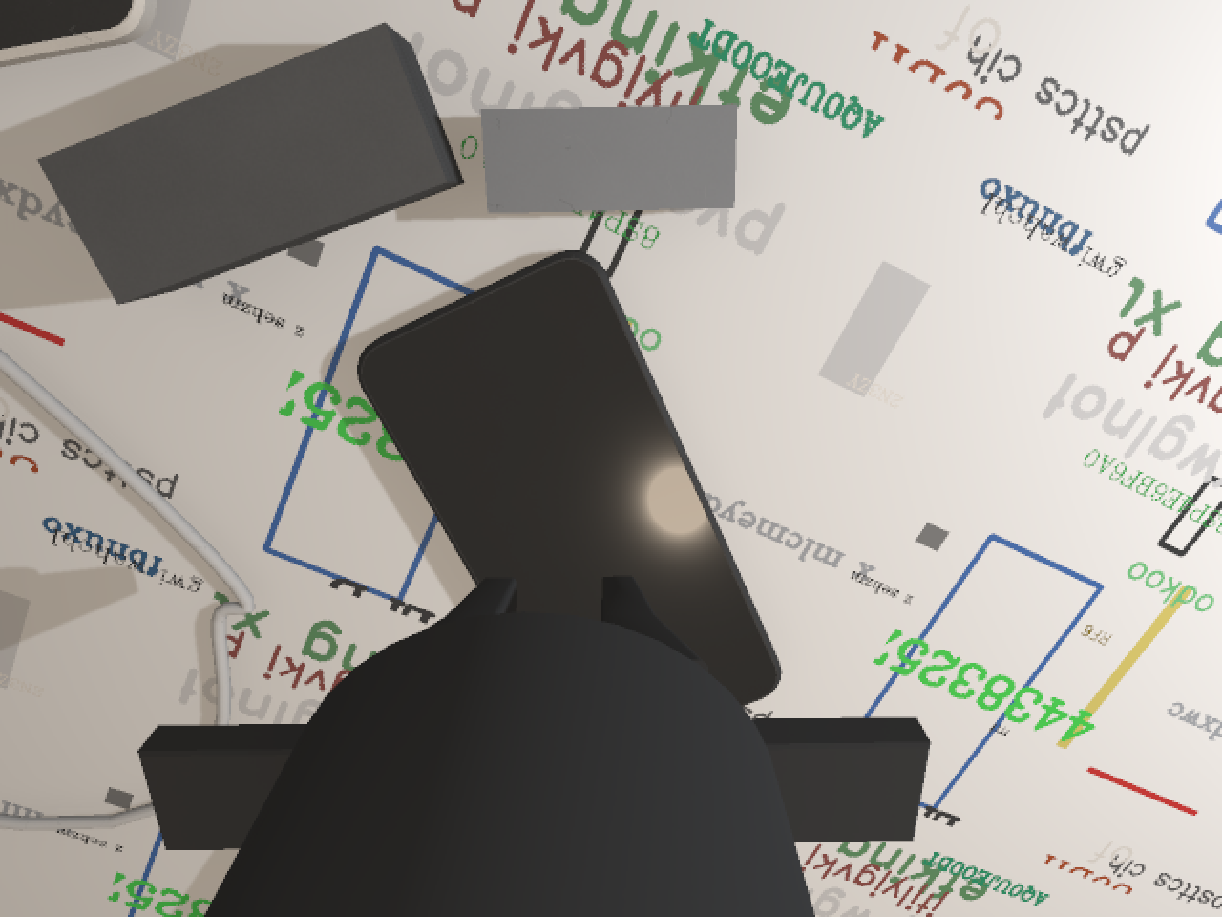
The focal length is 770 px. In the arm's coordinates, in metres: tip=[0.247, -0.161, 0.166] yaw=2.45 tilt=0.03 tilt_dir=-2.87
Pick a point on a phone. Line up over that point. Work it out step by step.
Phone: pixel (564, 459)
Spot straight below the gripper: (568, 475)
Gap right in the image ≈ -0.001 m
Gap up in the image ≈ 0.006 m
Image right, in the arm's axes = (cos(yaw), sin(yaw)) = (cos(2.45), sin(2.45)) = (-0.770, 0.638)
Image up, in the arm's axes = (-sin(yaw), cos(yaw)) = (-0.638, -0.770)
Move = gap right × image right + gap up × image up = -0.001 × (-0.770, 0.638) + 0.006 × (-0.638, -0.770) = (-0.003, -0.005) m
Target = tip + move = (0.247, -0.161) + (-0.003, -0.005) = (0.244, -0.166) m
Length of the move = √((-0.003)² + (-0.005)²) = 0.006 m
Lined up already (within 0.02 m)? 0.006 < 0.02, so yes
